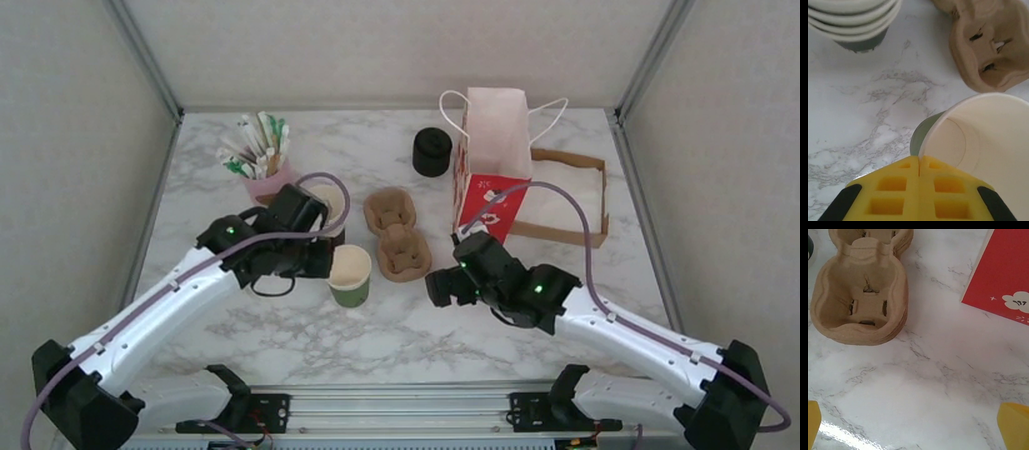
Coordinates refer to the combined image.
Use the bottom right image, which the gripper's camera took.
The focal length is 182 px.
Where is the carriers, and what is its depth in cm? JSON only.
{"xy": [862, 302], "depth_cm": 23.6}
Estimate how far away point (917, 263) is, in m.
0.265
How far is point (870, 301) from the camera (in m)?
0.236
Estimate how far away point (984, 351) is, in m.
0.225
